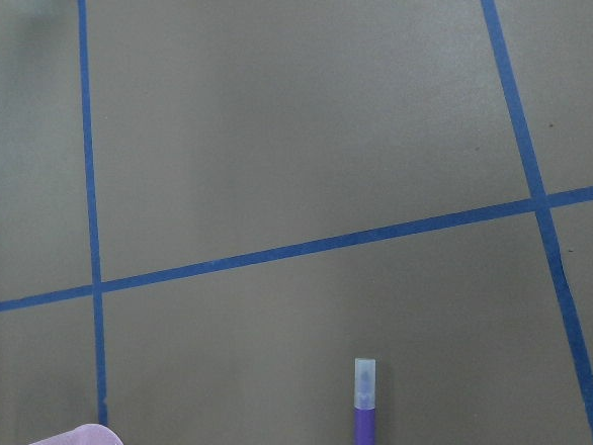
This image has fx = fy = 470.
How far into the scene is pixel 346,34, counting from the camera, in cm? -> 41.6
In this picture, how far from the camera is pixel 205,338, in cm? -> 40.9
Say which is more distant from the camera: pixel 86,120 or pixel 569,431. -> pixel 86,120
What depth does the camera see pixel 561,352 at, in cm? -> 33.0
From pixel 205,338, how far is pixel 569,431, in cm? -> 28.3
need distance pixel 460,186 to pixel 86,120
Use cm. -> 37.8
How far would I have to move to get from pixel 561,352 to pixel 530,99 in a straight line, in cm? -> 19.0
